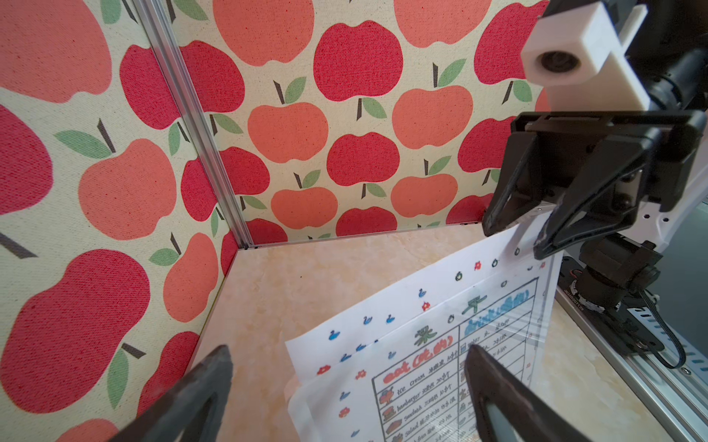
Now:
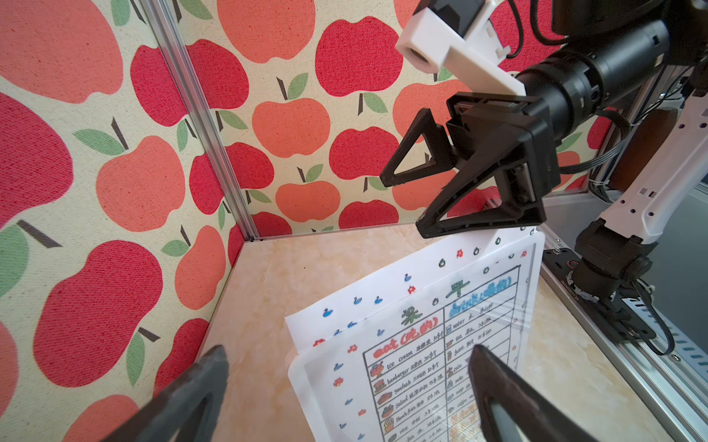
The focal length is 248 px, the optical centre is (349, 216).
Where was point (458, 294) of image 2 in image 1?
[474, 309]
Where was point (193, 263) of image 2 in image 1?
[183, 273]
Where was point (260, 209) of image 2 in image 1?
[254, 216]
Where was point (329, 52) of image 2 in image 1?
[328, 56]
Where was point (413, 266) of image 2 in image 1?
[428, 280]
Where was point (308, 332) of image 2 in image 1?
[313, 358]
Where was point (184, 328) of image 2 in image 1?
[172, 342]
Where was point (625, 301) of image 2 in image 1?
[631, 311]
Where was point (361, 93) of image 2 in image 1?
[360, 98]
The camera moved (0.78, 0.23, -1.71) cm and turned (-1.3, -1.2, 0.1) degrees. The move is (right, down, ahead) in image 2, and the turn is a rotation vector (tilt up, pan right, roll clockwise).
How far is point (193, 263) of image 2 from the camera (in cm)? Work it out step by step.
Match in image 1: (183, 273)
Lens distortion: small
With the camera's turn undone = (183, 273) rotated by (1.3, 1.2, -0.1) degrees = (191, 267)
Shift in y = 267 - 263 = 4 px, too small to triangulate
Depth by eye ~ 50.6 cm
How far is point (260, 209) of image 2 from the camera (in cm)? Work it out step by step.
Match in image 1: (254, 216)
Lens distortion: small
With the camera's turn undone = (254, 216) rotated by (1.3, 1.2, -0.1) degrees = (260, 211)
Shift in y = 211 - 209 = 2 px, too small to triangulate
Depth by eye ~ 72.2 cm
